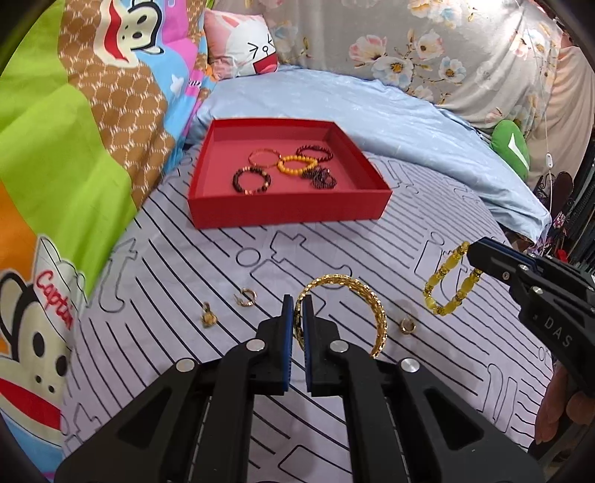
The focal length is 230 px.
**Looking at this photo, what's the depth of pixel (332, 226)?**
0.283 m

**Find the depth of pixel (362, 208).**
0.278 m

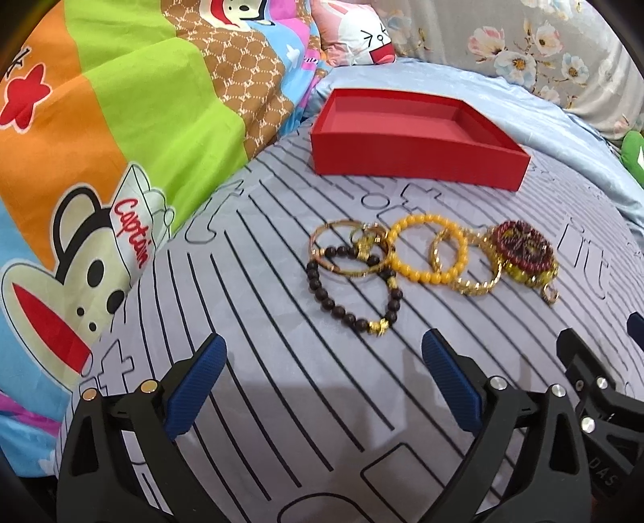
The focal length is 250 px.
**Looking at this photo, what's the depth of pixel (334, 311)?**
0.147 m

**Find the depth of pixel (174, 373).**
0.074 m

